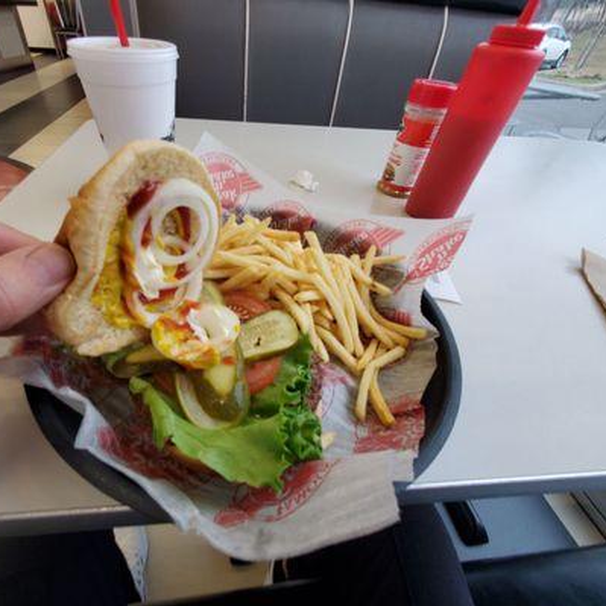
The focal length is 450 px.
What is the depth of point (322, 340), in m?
0.298
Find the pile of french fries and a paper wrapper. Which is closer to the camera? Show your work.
Pile of french fries: pixel (318, 298), depth ≈ 30.3 cm
Paper wrapper: pixel (309, 485), depth ≈ 23.3 cm
Compare the depths: 23.3 < 30.3
Closer to the camera: paper wrapper
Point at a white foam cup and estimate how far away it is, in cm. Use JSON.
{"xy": [128, 87], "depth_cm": 36.8}
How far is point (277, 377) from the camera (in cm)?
27.9
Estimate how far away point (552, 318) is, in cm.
33.5
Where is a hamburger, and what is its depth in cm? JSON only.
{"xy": [183, 321], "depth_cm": 27.1}
